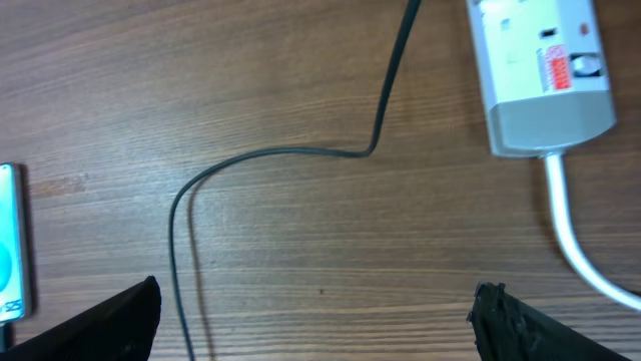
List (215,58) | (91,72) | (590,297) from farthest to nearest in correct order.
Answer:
(91,72)
(215,58)
(590,297)

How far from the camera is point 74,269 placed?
0.285m

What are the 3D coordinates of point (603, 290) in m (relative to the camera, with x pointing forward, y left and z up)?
(0.196, -0.174, -0.067)

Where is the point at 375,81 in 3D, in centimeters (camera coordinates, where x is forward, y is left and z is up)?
(24.5, -4.3, 7.4)

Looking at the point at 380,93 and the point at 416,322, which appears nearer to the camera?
the point at 416,322

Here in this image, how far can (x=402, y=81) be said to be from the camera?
0.240 metres

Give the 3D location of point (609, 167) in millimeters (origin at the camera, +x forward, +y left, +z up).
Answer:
(205, -186, 7)

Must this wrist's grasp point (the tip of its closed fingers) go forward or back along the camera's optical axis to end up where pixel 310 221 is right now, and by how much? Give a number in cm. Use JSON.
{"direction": "forward", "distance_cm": 14.9}

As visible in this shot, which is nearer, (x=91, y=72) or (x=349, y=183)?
(x=349, y=183)

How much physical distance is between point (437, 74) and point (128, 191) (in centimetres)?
27.0

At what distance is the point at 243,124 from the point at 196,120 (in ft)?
0.144

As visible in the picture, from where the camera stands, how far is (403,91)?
0.239 meters

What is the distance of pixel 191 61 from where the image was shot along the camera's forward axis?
0.283m

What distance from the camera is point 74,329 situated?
64mm

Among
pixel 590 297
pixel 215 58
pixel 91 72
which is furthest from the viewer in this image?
pixel 91 72

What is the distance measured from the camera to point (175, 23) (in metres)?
0.291

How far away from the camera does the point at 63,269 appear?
0.944ft

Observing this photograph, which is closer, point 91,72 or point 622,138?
point 622,138

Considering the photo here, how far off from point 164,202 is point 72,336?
226 millimetres

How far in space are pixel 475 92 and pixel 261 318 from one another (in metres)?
0.226

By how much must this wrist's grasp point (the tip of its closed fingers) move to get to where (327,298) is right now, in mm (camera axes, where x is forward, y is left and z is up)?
(140, -7, -51)

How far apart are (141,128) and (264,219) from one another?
0.142 meters

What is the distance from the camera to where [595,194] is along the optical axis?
205mm

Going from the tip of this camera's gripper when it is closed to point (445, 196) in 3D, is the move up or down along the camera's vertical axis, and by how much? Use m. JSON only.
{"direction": "up", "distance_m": 0.024}

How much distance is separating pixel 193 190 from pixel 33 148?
0.182m

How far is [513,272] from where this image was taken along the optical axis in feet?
0.690

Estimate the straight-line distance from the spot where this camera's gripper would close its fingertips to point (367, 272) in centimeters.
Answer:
14.4
